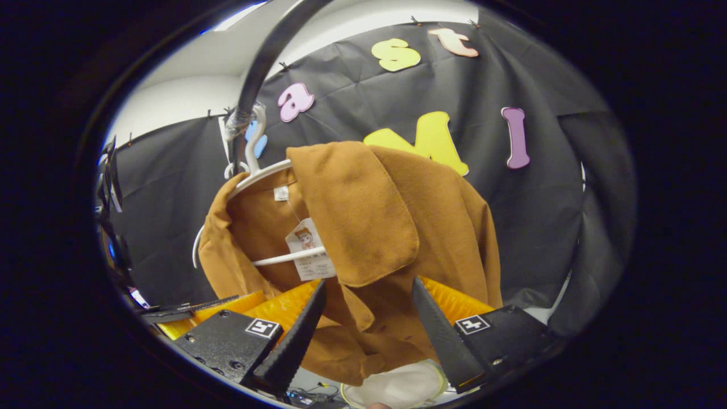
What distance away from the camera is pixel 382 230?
0.120m

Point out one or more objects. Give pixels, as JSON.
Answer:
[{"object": "rail", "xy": [267, 57]}, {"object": "white laundry hamper", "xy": [397, 387]}]

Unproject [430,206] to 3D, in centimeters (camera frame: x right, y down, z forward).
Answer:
(4.9, -0.2, 13.0)

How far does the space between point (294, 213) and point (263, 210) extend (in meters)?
0.034

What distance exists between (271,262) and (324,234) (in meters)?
0.100

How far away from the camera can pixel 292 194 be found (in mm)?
175

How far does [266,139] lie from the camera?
2.428 feet

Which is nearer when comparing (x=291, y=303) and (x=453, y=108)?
(x=291, y=303)

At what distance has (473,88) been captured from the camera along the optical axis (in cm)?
46.9

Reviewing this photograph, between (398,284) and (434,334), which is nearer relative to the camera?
(434,334)

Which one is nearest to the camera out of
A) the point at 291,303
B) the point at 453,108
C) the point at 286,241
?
the point at 291,303

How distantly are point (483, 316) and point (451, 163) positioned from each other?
642 millimetres

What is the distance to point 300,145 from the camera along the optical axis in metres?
0.712

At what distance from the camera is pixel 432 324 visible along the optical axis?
8.3 cm

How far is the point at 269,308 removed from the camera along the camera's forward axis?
0.086m

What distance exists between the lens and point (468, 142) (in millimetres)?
554

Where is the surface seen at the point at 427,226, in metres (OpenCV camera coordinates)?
(0.048, 0.016, 0.134)

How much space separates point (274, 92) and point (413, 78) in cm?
68.4
